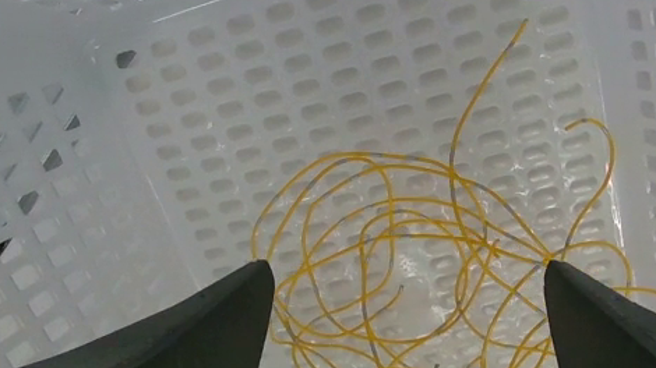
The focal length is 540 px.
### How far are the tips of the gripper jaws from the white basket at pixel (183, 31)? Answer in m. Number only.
0.125

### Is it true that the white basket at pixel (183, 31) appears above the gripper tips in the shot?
yes

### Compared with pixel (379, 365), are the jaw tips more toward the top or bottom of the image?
top

